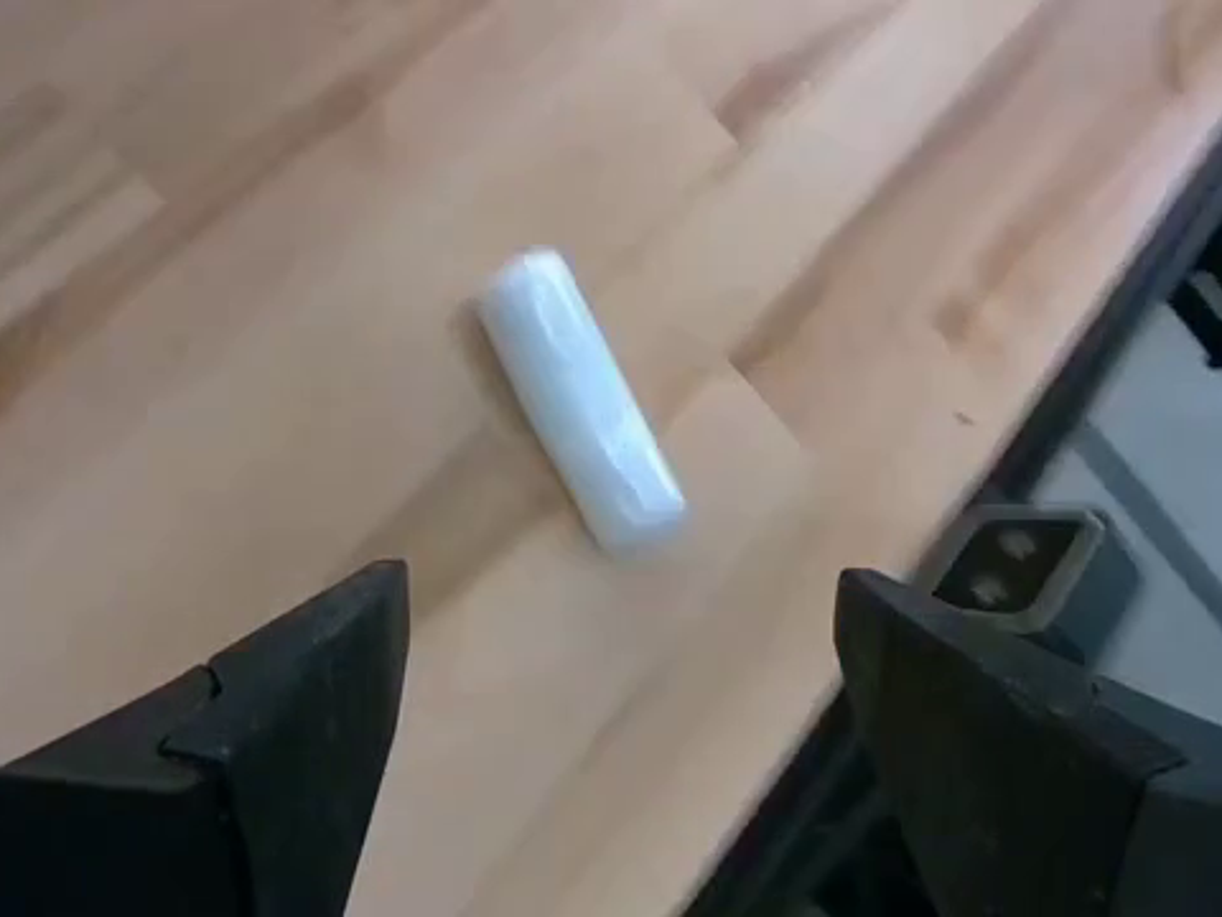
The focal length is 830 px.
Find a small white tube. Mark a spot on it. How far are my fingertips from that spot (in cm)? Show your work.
Where the fingertips would meet: pixel (636, 610), depth ≈ 11.0 cm
Small white tube: pixel (546, 334), depth ≈ 21.3 cm
Forward = object depth - fingertip depth = 21.3 - 11.0 = 10.3 cm
Right of the fingertips ≈ -1.4 cm
Down from the fingertips ≈ -5.3 cm
Total distance = sqrt(forward^2 + right^2 + down^2) = sqrt(10.3^2 + (-1.4)^2 + (-5.3)^2) = 11.7 cm
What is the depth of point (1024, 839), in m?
0.070
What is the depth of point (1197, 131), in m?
0.343
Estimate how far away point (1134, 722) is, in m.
0.066
